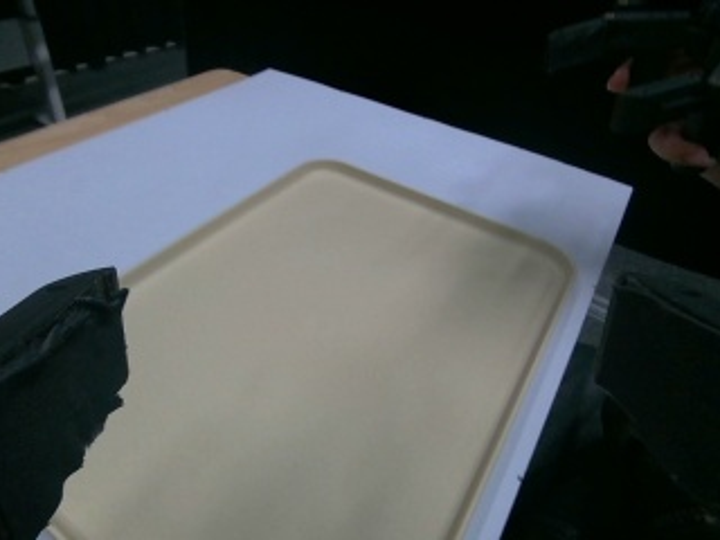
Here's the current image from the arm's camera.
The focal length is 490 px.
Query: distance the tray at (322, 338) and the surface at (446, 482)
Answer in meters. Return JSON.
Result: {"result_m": 0.117}
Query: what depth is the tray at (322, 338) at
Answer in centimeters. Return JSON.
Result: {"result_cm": 32.7}
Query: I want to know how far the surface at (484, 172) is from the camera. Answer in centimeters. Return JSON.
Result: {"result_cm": 53.7}
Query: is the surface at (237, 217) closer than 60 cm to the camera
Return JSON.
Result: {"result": true}
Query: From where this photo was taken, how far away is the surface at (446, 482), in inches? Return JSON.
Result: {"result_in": 10.3}
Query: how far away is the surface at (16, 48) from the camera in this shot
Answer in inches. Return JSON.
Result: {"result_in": 60.7}
